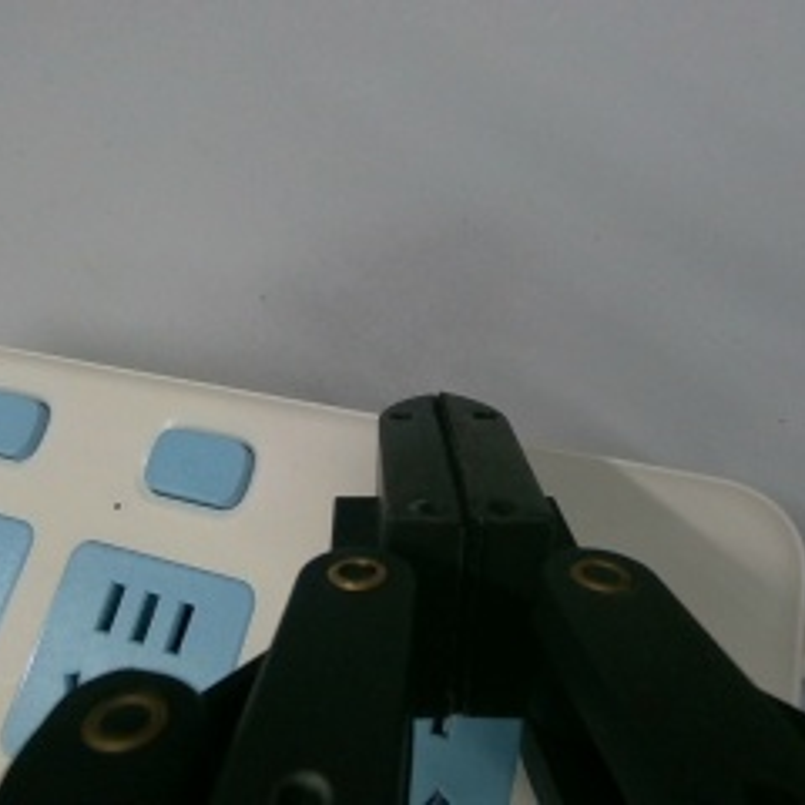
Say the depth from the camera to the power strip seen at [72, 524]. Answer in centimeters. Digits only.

12

